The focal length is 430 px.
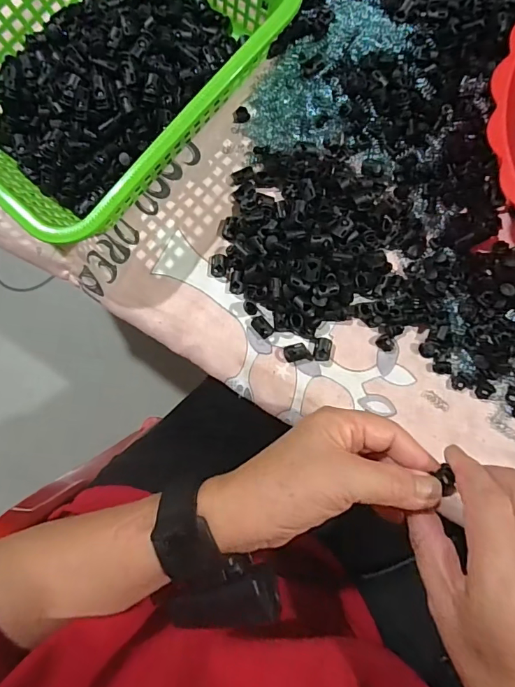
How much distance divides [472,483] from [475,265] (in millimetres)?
196

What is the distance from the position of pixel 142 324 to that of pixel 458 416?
0.275 meters

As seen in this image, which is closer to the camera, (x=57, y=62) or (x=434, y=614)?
(x=434, y=614)

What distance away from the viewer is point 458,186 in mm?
365

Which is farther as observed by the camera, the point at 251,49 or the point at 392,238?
the point at 392,238

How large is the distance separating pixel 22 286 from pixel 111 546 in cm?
74.1

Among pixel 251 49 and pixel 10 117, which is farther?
pixel 10 117

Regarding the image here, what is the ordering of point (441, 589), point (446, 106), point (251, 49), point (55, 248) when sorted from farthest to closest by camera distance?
point (55, 248), point (446, 106), point (251, 49), point (441, 589)

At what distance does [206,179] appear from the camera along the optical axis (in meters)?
0.393

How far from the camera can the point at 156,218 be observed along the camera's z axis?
392mm

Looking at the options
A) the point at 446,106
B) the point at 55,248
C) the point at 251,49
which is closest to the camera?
the point at 251,49

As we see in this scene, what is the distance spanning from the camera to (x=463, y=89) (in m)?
0.352

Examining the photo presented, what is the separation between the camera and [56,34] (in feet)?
1.161

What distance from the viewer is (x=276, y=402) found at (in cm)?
37.9

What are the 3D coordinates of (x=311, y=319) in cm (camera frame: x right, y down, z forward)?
(4.4, -2.2, 37.1)

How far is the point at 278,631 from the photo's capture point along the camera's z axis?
13.36 inches

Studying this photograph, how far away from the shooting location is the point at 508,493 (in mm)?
252

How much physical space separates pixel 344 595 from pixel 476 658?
0.168m

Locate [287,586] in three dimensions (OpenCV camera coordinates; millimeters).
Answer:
(22, 194, 380)

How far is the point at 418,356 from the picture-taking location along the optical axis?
37.6cm

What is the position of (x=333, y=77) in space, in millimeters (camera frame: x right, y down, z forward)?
(66, -233, 361)

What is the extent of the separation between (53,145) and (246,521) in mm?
346

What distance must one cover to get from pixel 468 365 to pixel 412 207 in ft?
0.454
